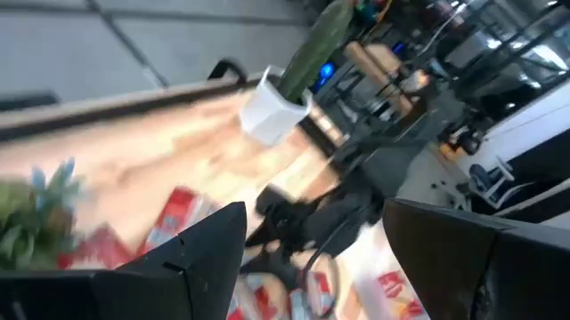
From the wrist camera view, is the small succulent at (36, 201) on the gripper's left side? yep
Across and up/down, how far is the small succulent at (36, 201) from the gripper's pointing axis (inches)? left 10, down 3
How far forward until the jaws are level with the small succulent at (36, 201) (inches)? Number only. 6
